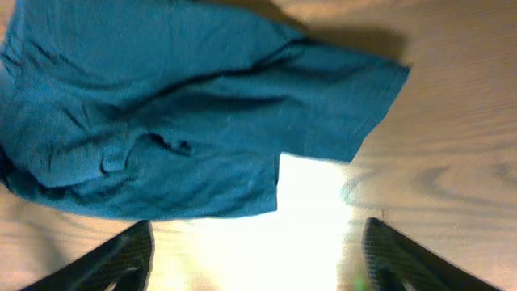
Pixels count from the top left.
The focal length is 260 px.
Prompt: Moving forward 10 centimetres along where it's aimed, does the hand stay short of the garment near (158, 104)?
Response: Yes.

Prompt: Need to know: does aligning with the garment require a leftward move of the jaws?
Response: Yes.

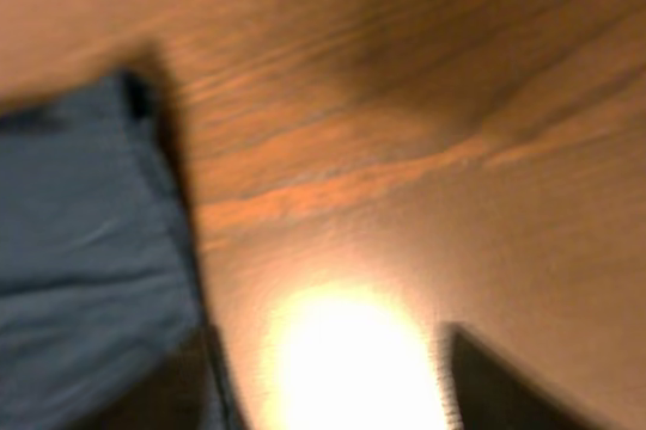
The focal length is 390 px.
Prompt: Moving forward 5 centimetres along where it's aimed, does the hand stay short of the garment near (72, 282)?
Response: Yes.

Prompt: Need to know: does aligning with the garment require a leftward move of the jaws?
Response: Yes.

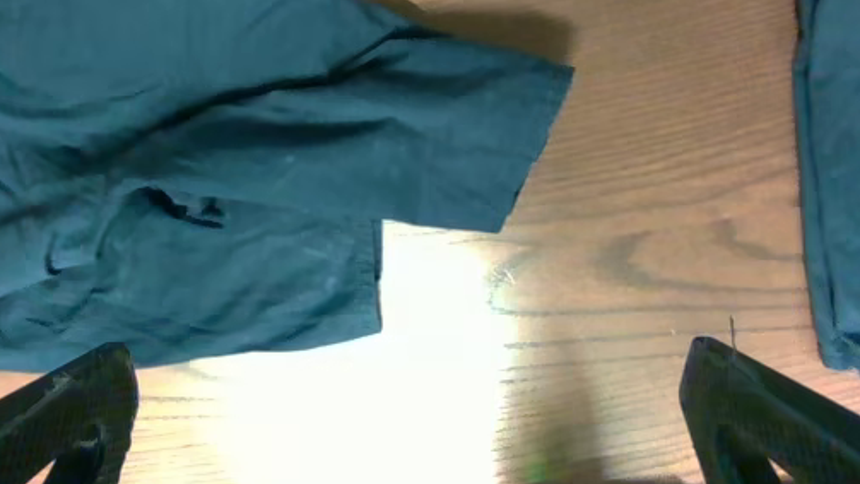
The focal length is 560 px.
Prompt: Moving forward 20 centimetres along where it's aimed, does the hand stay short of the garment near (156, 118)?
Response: Yes.

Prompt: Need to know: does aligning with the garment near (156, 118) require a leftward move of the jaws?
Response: Yes.

